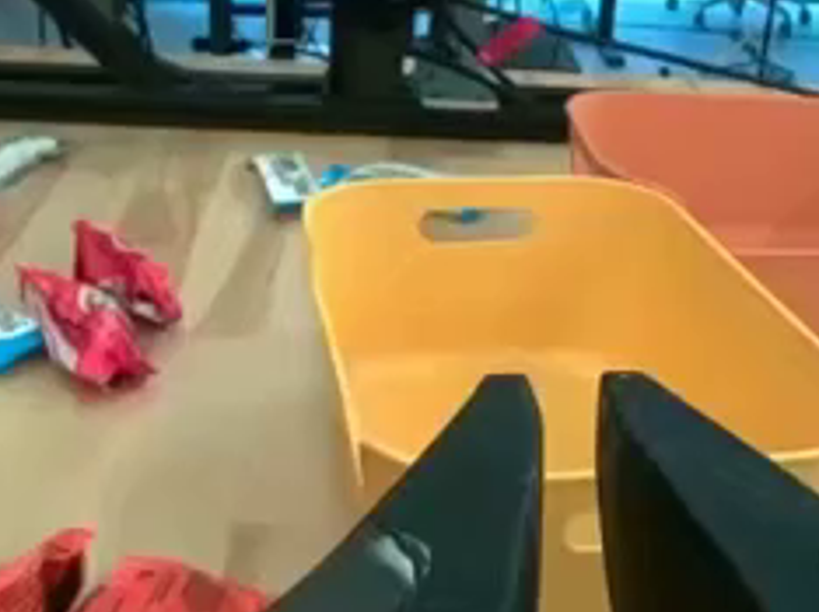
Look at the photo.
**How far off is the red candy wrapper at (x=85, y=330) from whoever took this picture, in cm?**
43.7

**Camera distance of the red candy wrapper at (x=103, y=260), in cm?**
49.4

